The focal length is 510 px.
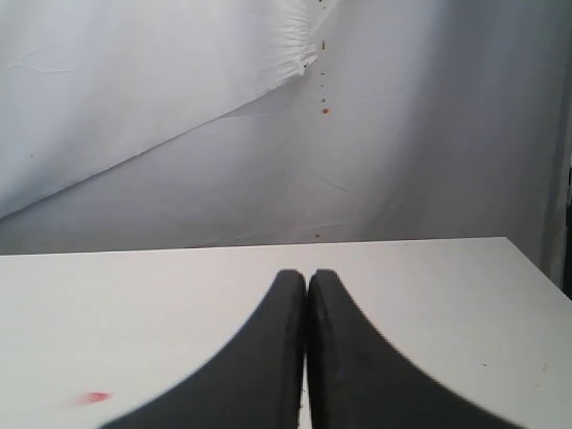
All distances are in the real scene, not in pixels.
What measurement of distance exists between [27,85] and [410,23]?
669mm

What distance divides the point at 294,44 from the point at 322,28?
59mm

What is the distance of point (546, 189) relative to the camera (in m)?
0.997

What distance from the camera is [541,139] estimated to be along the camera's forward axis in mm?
960

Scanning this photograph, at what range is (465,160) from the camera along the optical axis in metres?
0.975

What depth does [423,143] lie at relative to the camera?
960mm

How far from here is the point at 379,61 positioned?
0.904 meters

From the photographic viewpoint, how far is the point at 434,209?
1.010m

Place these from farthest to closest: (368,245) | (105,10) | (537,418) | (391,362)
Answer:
1. (105,10)
2. (368,245)
3. (537,418)
4. (391,362)

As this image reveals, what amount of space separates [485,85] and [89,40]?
2.294ft

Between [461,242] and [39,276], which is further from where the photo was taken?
[461,242]

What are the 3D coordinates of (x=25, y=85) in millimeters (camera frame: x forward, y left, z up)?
(892, 445, 222)

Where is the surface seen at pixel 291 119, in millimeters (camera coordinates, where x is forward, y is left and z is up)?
(936, -11, 174)

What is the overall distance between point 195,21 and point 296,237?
1.442 feet

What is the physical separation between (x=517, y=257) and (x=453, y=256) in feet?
0.261

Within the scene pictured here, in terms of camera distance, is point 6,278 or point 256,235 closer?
point 6,278

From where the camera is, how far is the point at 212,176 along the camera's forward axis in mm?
967

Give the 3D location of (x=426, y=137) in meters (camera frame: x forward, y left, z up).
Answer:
(0.956, -0.264, 0.145)

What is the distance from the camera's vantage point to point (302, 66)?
874mm

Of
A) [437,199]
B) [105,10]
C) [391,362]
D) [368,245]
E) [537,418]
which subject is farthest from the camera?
[437,199]

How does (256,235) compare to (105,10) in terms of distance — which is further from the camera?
(256,235)

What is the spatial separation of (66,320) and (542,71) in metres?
0.862

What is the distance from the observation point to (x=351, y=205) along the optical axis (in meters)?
0.999
